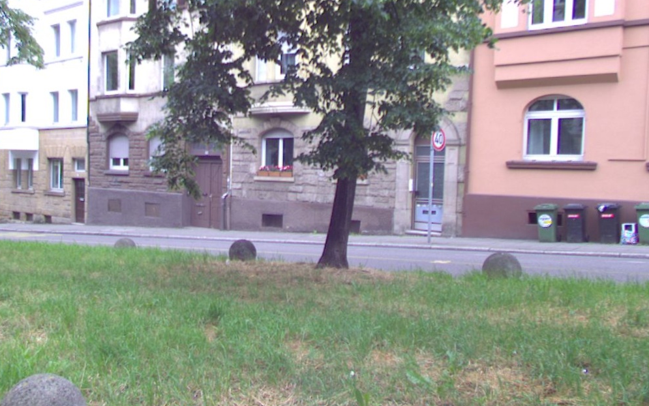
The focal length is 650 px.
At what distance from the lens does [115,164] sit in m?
29.2

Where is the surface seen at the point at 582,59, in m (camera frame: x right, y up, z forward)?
(6.18, 3.42, 16.86)

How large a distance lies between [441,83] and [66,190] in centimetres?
2613

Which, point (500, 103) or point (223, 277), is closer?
point (223, 277)

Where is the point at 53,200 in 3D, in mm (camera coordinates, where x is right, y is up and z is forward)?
(-13302, 147, 30494)

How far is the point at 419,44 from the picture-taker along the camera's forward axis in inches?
307

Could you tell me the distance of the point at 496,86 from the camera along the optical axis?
1813 cm

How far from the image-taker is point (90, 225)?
1128 inches

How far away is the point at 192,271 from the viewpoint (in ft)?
28.9

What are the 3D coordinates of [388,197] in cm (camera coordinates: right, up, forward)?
(186, 18, 2014)

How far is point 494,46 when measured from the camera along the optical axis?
28.1 feet

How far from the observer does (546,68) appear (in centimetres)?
1736

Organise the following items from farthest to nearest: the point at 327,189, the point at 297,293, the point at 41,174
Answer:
the point at 41,174 → the point at 327,189 → the point at 297,293

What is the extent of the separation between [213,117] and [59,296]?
296 cm

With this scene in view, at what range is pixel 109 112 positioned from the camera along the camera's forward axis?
27.0 metres

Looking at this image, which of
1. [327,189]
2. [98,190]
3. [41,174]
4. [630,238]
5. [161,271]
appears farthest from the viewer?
[41,174]

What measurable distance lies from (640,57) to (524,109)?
2805mm

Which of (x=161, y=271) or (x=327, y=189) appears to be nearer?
(x=161, y=271)

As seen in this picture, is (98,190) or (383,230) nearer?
(383,230)

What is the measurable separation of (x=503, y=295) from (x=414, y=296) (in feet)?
2.88

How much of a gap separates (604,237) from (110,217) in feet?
64.4

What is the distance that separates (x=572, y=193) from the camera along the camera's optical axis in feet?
56.7

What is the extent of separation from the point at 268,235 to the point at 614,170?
10.2 metres
